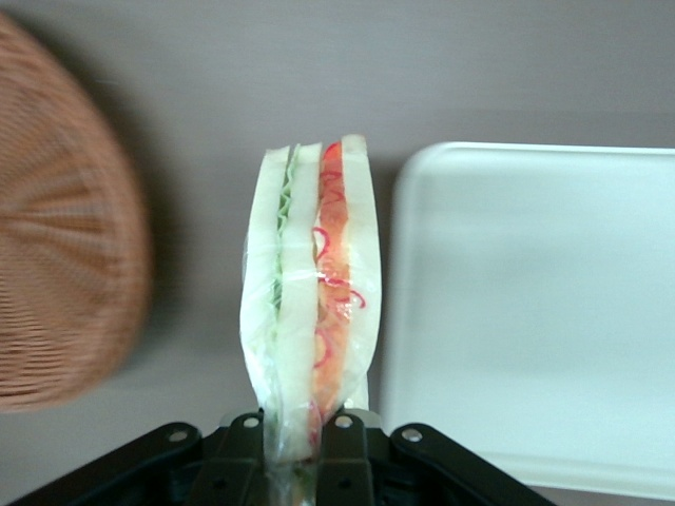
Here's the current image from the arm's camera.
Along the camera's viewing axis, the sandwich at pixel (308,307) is 12.9 cm out.
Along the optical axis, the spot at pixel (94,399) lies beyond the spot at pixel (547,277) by 8.1 cm.
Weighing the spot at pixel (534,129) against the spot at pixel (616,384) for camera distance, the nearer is the spot at pixel (534,129).
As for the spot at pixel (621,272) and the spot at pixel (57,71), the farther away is the spot at pixel (621,272).
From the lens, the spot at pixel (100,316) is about 31.3 cm away.
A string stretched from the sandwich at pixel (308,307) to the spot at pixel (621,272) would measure 24.9 cm.
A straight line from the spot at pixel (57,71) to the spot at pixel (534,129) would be 27.7 cm long.
